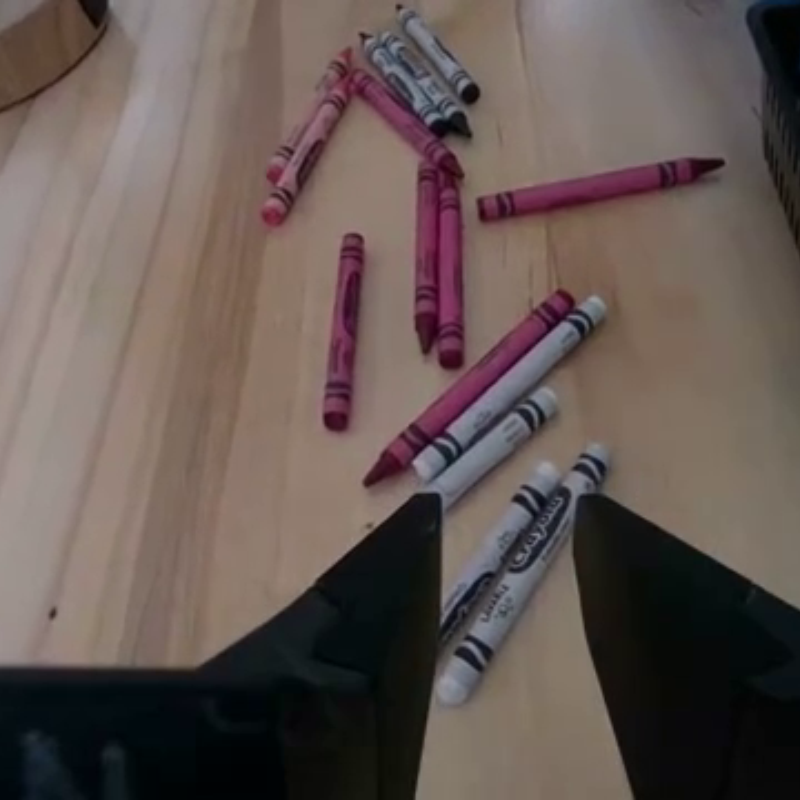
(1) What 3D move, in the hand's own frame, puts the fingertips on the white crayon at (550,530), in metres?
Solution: right 0.017 metres, down 0.044 metres, forward 0.078 metres
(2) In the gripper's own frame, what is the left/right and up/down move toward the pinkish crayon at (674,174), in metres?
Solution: right 0.072 metres, up 0.045 metres
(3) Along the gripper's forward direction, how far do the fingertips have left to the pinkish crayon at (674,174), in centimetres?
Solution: 18.2 centimetres
